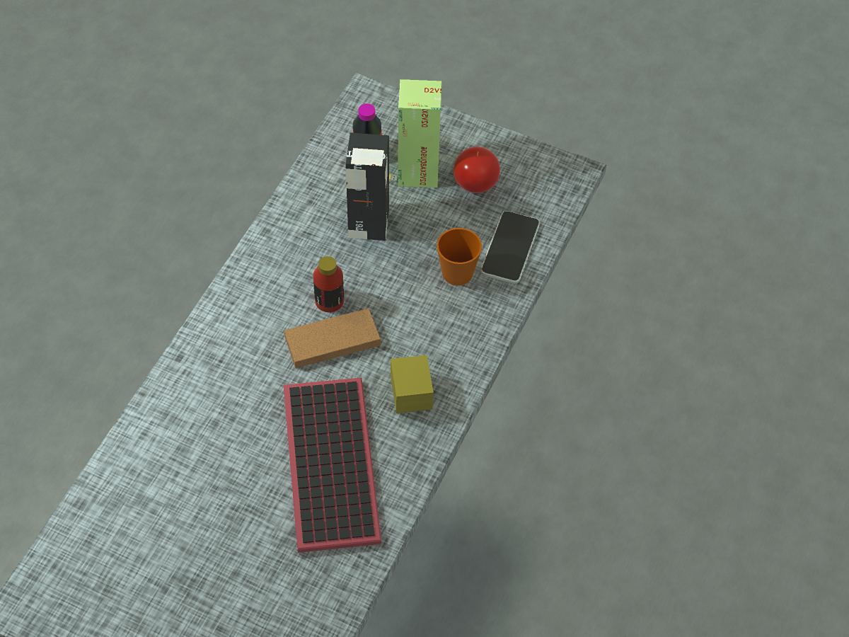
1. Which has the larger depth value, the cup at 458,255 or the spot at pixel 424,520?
The spot at pixel 424,520, I'd say.
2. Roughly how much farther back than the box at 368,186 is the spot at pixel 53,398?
It's 2.8 feet deeper.
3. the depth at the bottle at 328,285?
The camera is 8.4 feet from the bottle at 328,285.
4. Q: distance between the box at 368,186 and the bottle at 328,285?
I get 0.6 feet.
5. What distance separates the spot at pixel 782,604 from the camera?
Roughly 10.5 feet from the viewpoint.
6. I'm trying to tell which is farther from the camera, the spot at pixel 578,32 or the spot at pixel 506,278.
Farther: the spot at pixel 578,32
